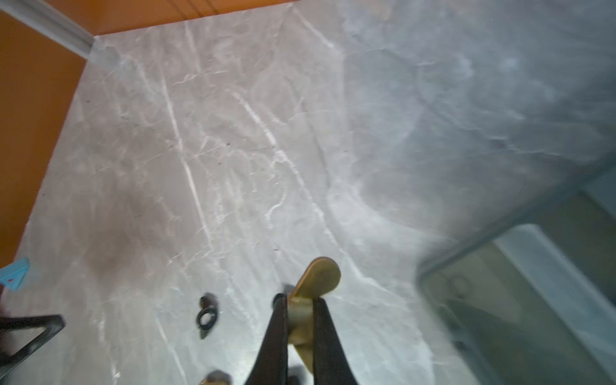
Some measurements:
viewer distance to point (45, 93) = 45.9 cm
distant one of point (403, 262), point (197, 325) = point (197, 325)
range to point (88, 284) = 33.8 cm
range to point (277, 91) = 27.1 cm
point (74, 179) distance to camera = 41.3 cm
